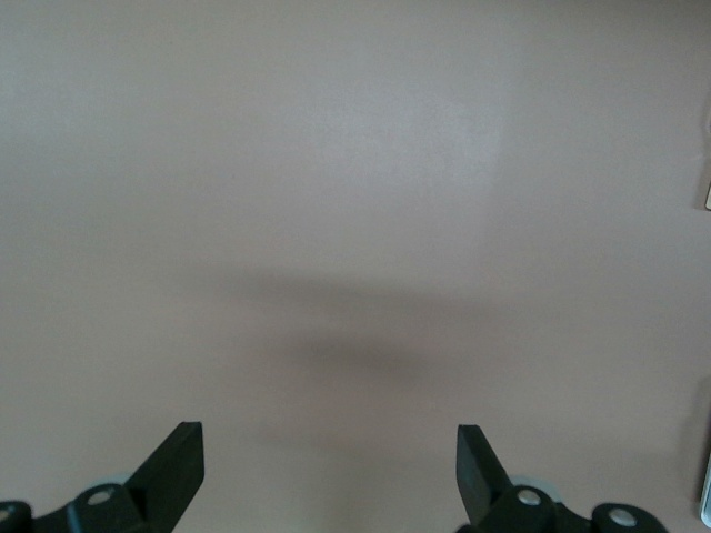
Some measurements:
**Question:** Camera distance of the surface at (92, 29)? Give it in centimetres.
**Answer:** 50.5 cm

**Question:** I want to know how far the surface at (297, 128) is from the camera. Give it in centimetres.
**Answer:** 51.2 cm

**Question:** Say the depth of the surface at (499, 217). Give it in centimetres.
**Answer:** 51.8 cm

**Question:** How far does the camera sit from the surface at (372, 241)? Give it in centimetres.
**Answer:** 53.0 cm

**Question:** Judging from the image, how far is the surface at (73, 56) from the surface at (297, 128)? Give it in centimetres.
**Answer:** 28.2 cm

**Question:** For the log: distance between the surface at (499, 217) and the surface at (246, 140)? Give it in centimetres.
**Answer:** 31.9 cm

